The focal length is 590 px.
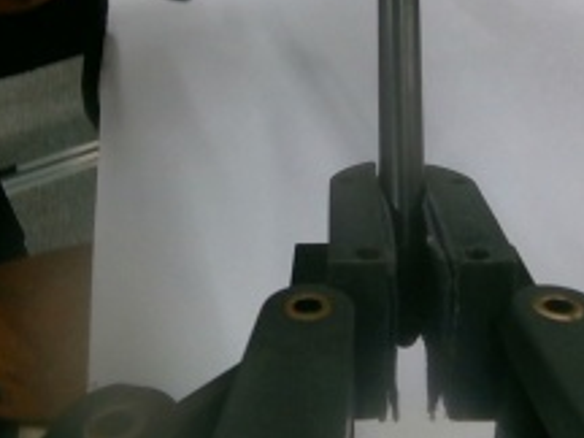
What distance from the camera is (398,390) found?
18.2cm

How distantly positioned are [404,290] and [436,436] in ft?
0.316

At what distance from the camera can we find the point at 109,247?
0.812 ft

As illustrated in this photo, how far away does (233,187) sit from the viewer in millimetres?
256

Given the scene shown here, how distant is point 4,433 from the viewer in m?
0.279

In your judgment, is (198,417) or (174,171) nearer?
(198,417)

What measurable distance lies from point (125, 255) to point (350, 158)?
0.100 m

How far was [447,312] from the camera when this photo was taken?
0.077m

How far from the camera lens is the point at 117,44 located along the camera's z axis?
36.3 centimetres

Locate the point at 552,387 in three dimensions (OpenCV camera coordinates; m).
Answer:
(0.026, 0.017, 0.057)

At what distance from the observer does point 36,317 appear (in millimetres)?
360

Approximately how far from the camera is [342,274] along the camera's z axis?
0.077m

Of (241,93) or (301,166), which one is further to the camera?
(241,93)

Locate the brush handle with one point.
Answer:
(398,58)

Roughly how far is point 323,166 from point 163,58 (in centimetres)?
14.2

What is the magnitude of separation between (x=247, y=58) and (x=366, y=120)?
0.299ft

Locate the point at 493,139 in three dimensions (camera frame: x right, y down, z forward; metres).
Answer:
(0.086, -0.034, 0.242)

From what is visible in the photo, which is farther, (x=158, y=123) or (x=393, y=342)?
(x=158, y=123)
